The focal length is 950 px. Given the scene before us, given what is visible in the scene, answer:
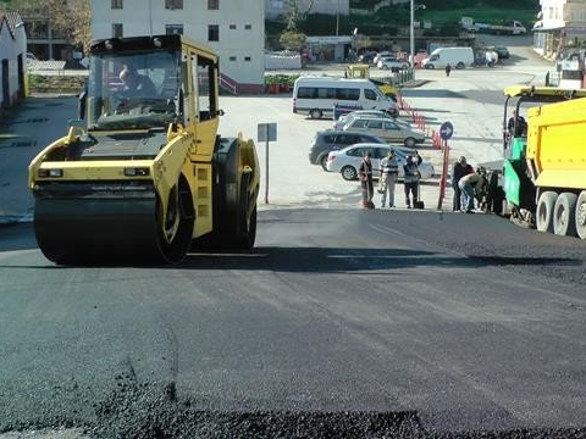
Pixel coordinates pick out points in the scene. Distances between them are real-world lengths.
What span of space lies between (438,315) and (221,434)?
3.70m

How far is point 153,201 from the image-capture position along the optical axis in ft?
36.5

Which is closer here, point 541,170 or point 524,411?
point 524,411

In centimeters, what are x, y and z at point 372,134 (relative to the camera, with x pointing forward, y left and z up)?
(4525, -382, 405)

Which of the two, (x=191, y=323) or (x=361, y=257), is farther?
(x=361, y=257)

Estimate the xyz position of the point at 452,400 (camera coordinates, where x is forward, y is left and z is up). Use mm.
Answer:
(5879, -990, -1126)

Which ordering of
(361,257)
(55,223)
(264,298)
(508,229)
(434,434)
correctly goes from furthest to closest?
(508,229) → (361,257) → (55,223) → (264,298) → (434,434)

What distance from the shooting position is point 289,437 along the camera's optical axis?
5333mm

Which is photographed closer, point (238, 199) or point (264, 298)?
point (264, 298)

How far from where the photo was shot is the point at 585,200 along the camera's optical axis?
62.4ft

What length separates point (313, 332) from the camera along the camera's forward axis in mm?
7783

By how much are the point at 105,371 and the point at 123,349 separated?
64cm

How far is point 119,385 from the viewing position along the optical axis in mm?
6160

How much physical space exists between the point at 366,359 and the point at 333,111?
49348mm

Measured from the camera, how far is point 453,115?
59.4 metres

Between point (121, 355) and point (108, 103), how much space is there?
20.3ft

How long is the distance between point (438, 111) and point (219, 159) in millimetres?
49549

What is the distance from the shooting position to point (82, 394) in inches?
237

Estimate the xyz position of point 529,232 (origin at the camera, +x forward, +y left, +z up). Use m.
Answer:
(20.45, -5.11, -0.28)

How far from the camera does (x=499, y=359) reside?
6.90 meters

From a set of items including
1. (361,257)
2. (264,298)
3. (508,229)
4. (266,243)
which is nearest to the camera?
(264,298)

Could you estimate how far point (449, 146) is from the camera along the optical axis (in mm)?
46347

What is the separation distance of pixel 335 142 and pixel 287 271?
28007 mm
